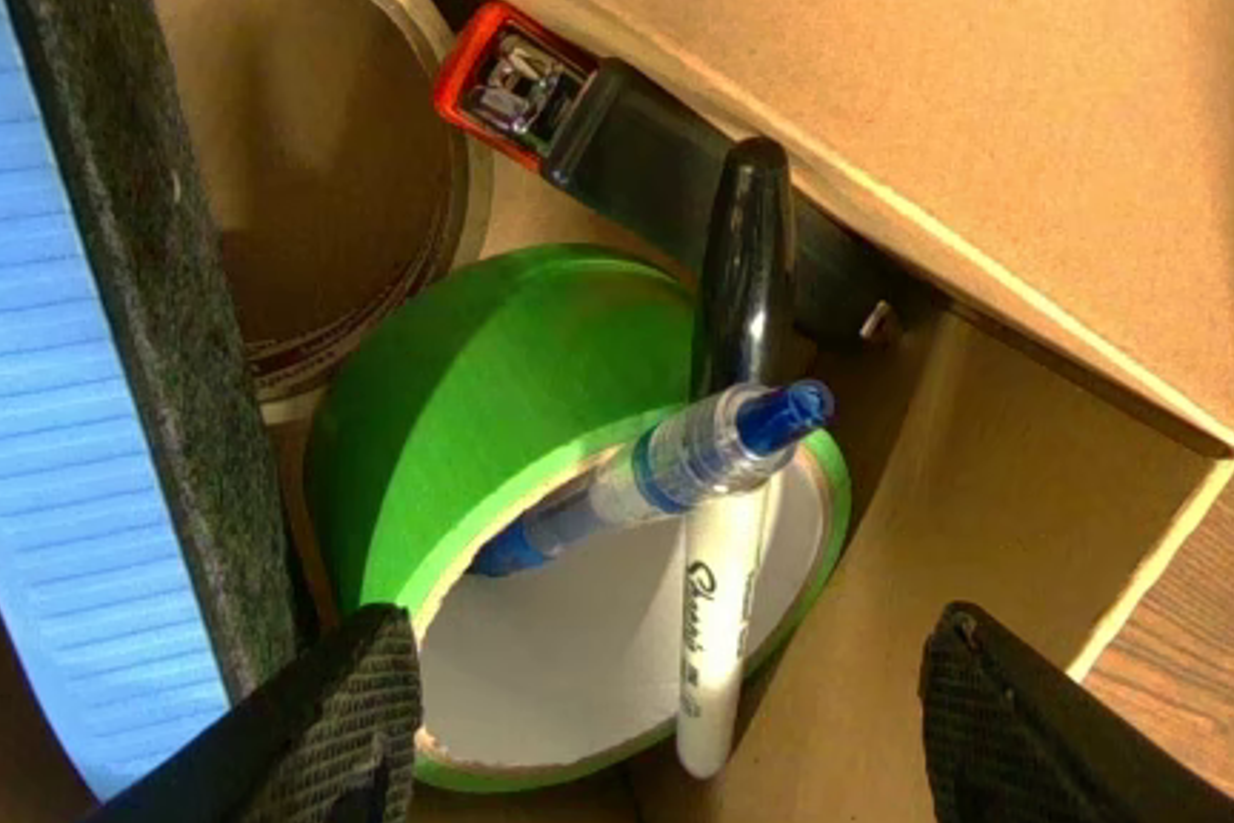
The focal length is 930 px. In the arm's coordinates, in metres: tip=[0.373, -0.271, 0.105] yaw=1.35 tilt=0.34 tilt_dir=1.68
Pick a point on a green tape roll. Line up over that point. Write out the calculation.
Green tape roll: pixel (518, 372)
Going straight down, the gripper lands at: (585, 466)
Gap right in the image ≈ -0.006 m
Gap up in the image ≈ 0.009 m
Image right, in the arm's axes = (cos(yaw), sin(yaw)) = (cos(1.35), sin(1.35)) = (0.219, 0.976)
Image up, in the arm's axes = (-sin(yaw), cos(yaw)) = (-0.976, 0.219)
Move = gap right * image right + gap up * image up = -0.006 * (0.219, 0.976) + 0.009 * (-0.976, 0.219) = (-0.010, -0.004) m
Goal = tip + move = (0.373, -0.271) + (-0.010, -0.004) = (0.363, -0.275) m
Length of the move = sqrt((-0.010)^2 + (-0.004)^2) = 0.011 m
Lined up to begin with (within 0.02 m)? 0.011 < 0.02, so yes
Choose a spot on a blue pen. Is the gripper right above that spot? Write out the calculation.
Blue pen: pixel (709, 455)
Going straight down, the gripper lands at: (585, 466)
Gap right in the image ≈ 0.011 m
Gap up in the image ≈ 0.011 m
Image right, in the arm's axes = (cos(yaw), sin(yaw)) = (cos(1.35), sin(1.35)) = (0.219, 0.976)
Image up, in the arm's axes = (-sin(yaw), cos(yaw)) = (-0.976, 0.219)
Move = gap right * image right + gap up * image up = 0.011 * (0.219, 0.976) + 0.011 * (-0.976, 0.219) = (-0.008, 0.013) m
Goal = tip + move = (0.373, -0.271) + (-0.008, 0.013) = (0.365, -0.258) m
Length of the move = sqrt((-0.008)^2 + 0.013^2) = 0.015 m
Lined up (within 0.02 m)? 0.015 < 0.02, so yes
